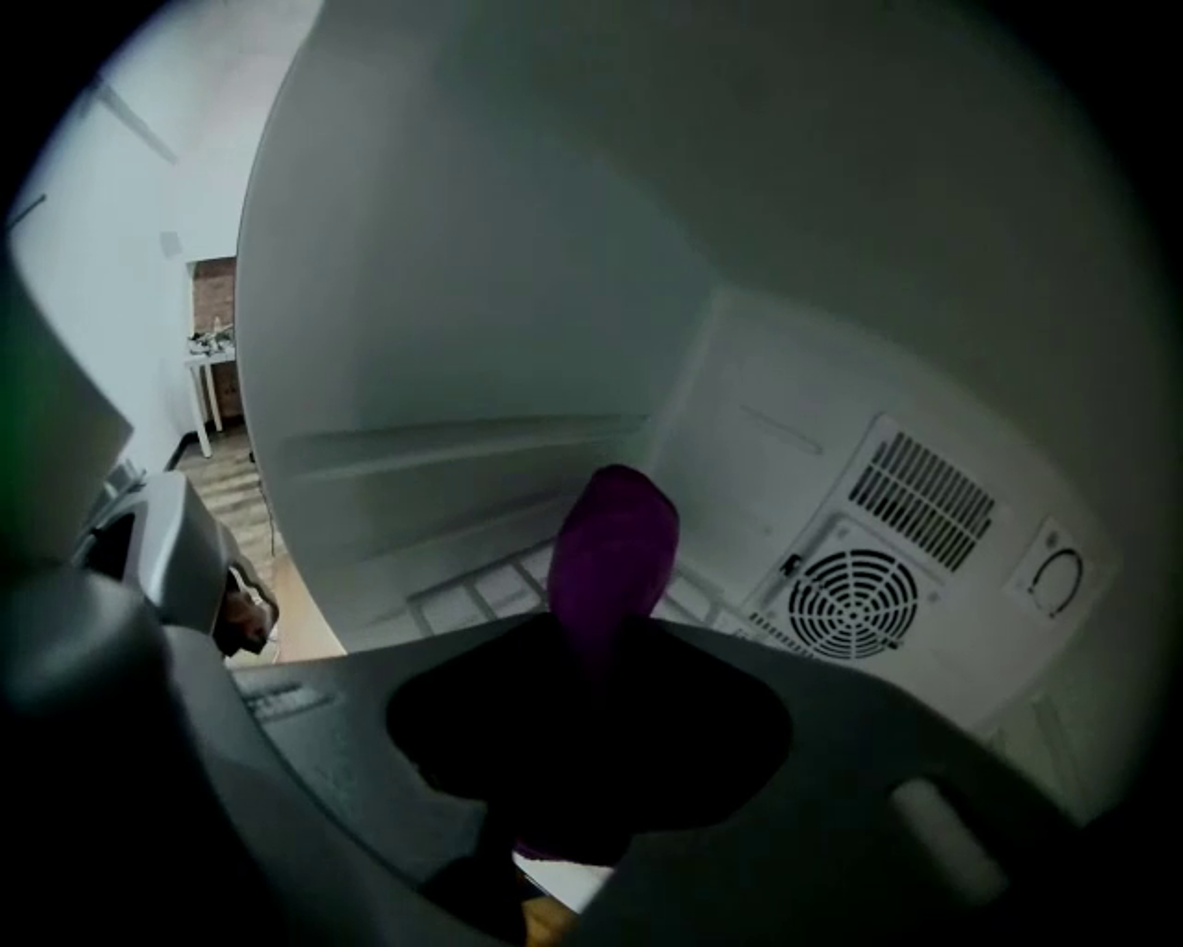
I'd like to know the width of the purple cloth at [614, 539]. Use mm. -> about 50 millimetres
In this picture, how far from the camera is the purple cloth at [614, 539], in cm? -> about 10.9 centimetres
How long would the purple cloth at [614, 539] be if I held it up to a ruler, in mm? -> about 71 millimetres
